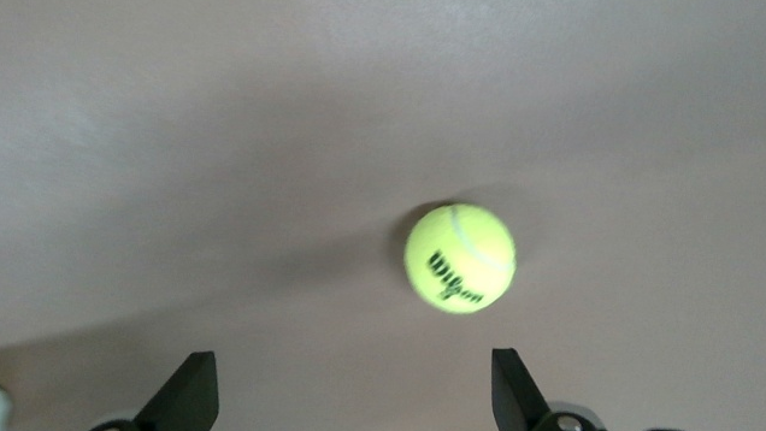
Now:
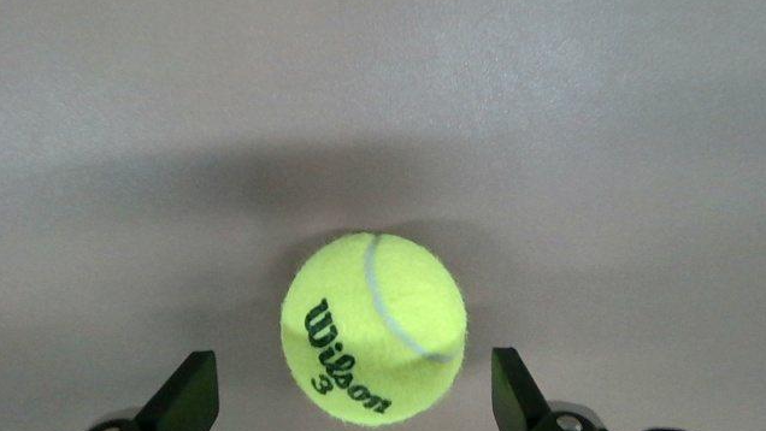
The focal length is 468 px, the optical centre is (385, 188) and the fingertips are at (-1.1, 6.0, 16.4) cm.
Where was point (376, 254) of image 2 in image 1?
[458, 220]
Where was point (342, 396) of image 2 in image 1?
[456, 299]
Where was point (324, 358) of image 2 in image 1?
[443, 281]
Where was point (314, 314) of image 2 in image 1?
[433, 259]
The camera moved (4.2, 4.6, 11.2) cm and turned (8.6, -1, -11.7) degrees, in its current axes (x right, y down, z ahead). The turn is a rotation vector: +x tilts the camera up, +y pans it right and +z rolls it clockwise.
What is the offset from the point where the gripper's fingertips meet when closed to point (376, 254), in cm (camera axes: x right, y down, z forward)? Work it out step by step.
Match in image 1: (458, 220)
Lens distortion: small
Corrected for the turn = (458, 220) rotated by (-8.6, 1, 11.7) degrees = (453, 307)
Shift in x = 453 - 376 = 77 px
Pixels from centre = 453 - 385 = 68 px
Depth = (focal length * move right - pixels from centre * move ahead) / shift = (468 * 4.2 - 68 * 11.2) / 77 = (1965.6 - 761.6) / 77 = 1204 / 77 = 15.6 cm
Right of the camera = (x - centre x) * depth / focal length = (376 - 385) * 15.6 / 468 = -0.3 cm
Down from the camera = (y - centre y) * depth / focal length = (254 - 188) * 15.6 / 468 = 2.2 cm
From the fingertips = (right, down, depth) - fingertips = (-0.3, 2.2, 15.6) - (-1.1, 6.0, 16.4) = (0.8, -3.8, -0.8) cm
Between the fingers? no
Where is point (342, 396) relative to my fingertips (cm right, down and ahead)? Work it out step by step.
Match in image 1: (456, 299)
Lens distortion: small
Corrected for the turn = (456, 299) rotated by (-8.6, 1, 11.7) degrees = (435, 390)
Shift in x = 435 - 342 = 93 px
Pixels from centre = 435 - 385 = 50 px
Depth = (focal length * move right - pixels from centre * move ahead) / shift = (468 * 4.2 - 50 * 11.2) / 93 = (1965.6 - 560) / 93 = 1405.6 / 93 = 15.1 cm
Right of the camera = (x - centre x) * depth / focal length = (342 - 385) * 15.1 / 468 = -1.4 cm
Down from the camera = (y - centre y) * depth / focal length = (396 - 188) * 15.1 / 468 = 6.7 cm
From the fingertips = (right, down, depth) - fingertips = (-1.4, 6.7, 15.1) - (-1.1, 6.0, 16.4) = (-0.3, 0.7, -1.3) cm
Between the fingers? yes
